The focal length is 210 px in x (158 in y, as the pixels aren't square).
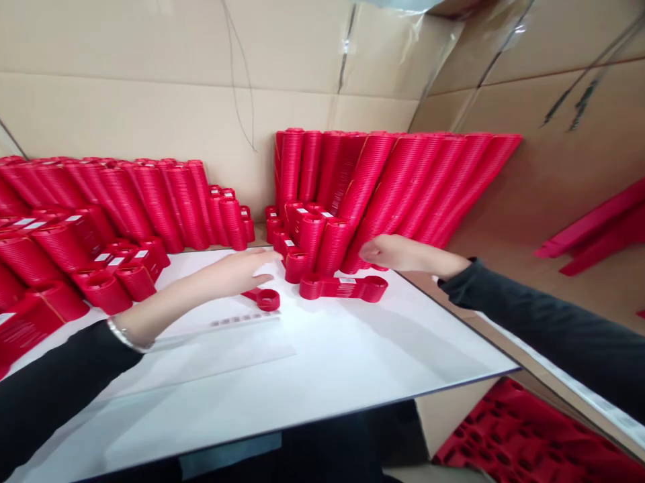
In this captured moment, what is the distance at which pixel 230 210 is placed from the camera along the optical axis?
423mm

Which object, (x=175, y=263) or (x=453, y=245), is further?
(x=453, y=245)

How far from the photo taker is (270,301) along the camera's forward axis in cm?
34.4

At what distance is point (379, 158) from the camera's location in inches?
13.82

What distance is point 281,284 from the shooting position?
0.420m

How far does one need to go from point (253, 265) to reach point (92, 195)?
414 millimetres

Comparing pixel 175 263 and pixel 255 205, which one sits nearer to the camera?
pixel 175 263

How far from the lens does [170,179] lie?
36.4cm

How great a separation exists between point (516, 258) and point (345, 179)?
0.366 metres

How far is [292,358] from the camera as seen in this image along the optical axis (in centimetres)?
27.4

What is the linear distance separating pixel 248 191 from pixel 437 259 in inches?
20.93

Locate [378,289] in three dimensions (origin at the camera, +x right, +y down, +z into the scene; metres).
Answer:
(0.090, 0.109, 0.393)

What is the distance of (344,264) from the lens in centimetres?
48.9

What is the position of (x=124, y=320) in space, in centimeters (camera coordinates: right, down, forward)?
(-17.6, 9.6, 15.5)

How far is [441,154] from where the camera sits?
0.379 m

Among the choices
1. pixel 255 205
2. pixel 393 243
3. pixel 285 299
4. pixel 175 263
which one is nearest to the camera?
pixel 393 243

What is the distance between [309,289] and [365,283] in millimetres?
97

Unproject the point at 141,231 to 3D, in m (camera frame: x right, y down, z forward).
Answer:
(-0.390, -0.029, 0.380)

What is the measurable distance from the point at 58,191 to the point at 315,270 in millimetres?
520

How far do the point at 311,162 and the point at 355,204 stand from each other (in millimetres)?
181

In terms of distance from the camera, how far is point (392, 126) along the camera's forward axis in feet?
2.038

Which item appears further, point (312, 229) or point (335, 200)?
point (335, 200)

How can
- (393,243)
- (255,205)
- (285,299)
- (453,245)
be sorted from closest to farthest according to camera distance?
(393,243), (285,299), (453,245), (255,205)
